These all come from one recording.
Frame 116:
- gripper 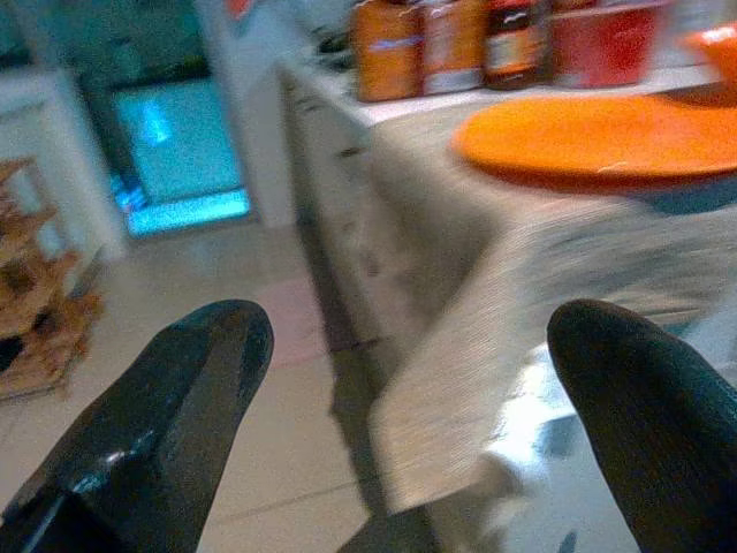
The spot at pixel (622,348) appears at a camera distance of 7.7 centimeters.
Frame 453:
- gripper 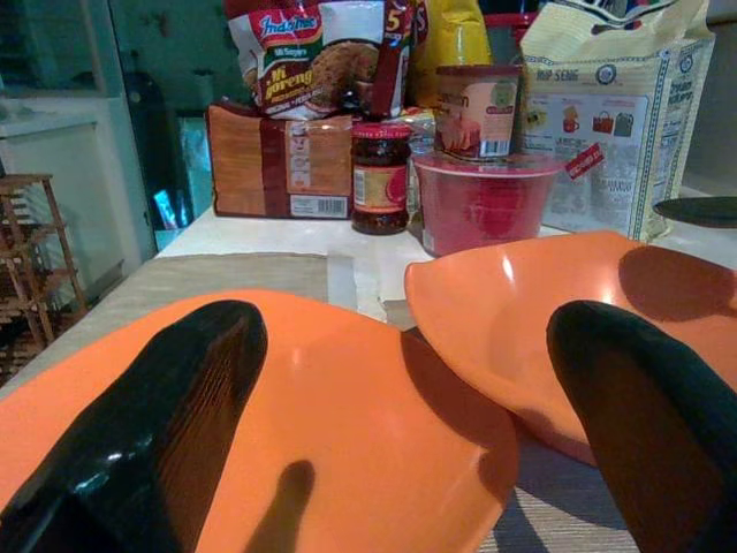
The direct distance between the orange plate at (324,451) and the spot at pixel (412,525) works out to 5.4 centimeters.
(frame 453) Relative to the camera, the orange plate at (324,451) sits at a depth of 20.2 centimeters.
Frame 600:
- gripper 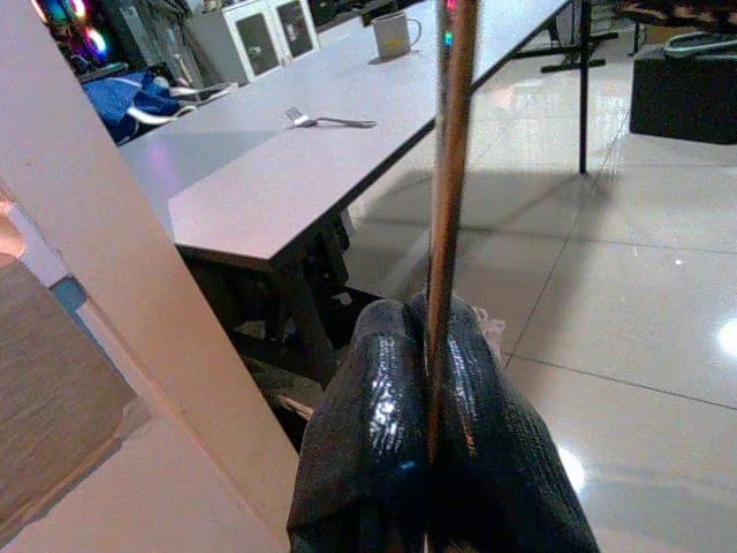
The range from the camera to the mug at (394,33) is 105.1 centimeters.
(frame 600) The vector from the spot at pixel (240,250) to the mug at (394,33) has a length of 79.8 centimeters.
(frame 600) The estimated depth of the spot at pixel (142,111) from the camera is 107.8 centimeters.
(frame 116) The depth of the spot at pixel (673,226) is 29.9 centimeters.
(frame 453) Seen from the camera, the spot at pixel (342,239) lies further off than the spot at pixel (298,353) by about 22.5 centimeters.
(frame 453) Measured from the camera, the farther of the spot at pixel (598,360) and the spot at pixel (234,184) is the spot at pixel (234,184).
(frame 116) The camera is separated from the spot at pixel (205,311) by 8.8 centimeters.
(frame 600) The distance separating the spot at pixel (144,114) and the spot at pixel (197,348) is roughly 75.6 centimeters.
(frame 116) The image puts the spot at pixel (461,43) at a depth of 64.4 centimeters.
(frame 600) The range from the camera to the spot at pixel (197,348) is 54.0 centimeters.
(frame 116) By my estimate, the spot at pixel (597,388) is 8.4 centimeters from the camera.
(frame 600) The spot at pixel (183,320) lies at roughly 52.0 centimeters from the camera.
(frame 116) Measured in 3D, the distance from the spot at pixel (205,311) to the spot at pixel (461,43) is 66.4 centimeters.
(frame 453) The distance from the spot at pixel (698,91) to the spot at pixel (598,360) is 46.1 centimeters.
